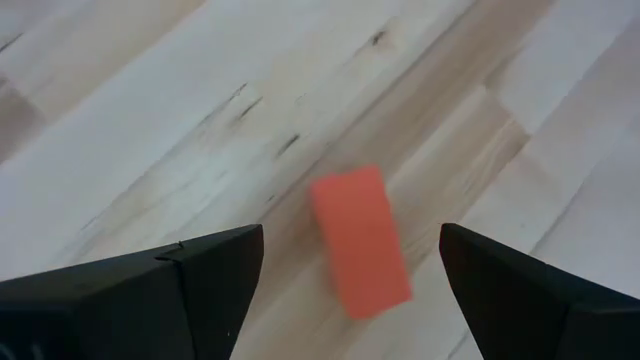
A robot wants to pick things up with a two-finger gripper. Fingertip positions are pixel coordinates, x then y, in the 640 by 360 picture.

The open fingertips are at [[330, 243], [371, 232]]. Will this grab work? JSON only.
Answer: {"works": false, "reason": "too_narrow"}

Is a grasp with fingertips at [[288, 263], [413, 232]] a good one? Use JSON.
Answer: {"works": true}

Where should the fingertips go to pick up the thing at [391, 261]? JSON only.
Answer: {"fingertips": [[298, 252], [400, 223]]}

